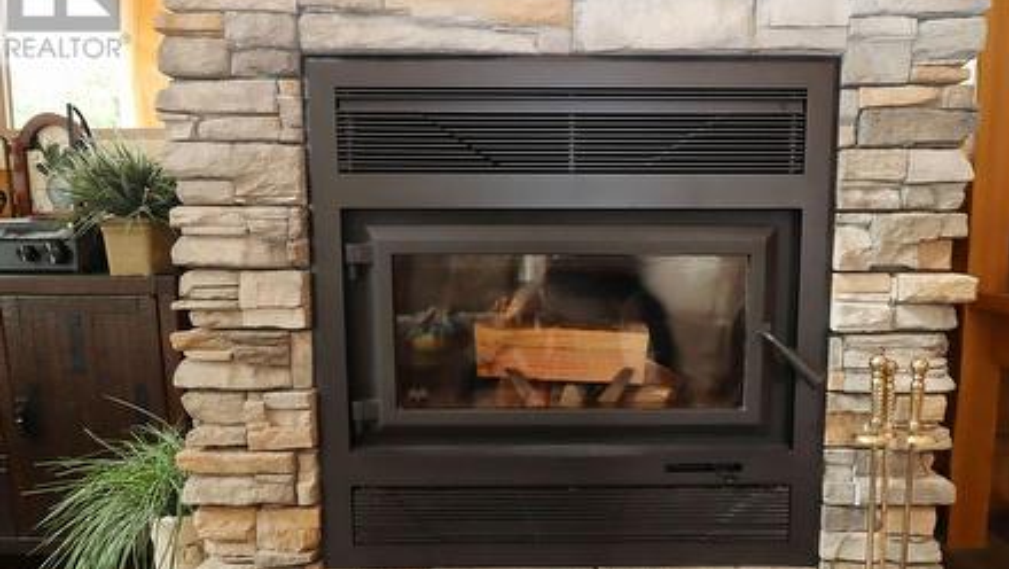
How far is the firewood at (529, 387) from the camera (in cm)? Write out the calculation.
Edges: (504, 378), (549, 402)
Real size ≈ 10.6 cm
Size in pixels = √((549 - 504)² + (402 - 378)²) = 51 px
Focal length ≈ 710 px
Distance from the camera = focal length · real size / size in pixels = 710 · 10.6 / 51 = 147.6 cm
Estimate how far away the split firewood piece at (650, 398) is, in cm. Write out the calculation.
Edges: (627, 397), (673, 397)
Real size ≈ 9.5 cm
Size in pixels = 673 - 627 = 46 px
Distance from the camera = focal length · real size / size in pixels = 710 · 9.5 / 46 = 146.6 cm
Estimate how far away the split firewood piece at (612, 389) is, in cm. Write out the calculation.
Edges: (630, 367), (603, 407)
Real size ≈ 9.9 cm
Size in pixels = √((630 - 603)² + (407 - 367)²) = 48 px
Distance from the camera = focal length · real size / size in pixels = 710 · 9.9 / 48 = 146.4 cm
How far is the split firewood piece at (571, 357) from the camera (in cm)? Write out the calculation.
Edges: (474, 351), (649, 358)
Real size ≈ 36.3 cm
Size in pixels = √((649 - 474)² + (358 - 351)²) = 175 px
Distance from the camera = focal length · real size / size in pixels = 710 · 36.3 / 175 = 147.3 cm
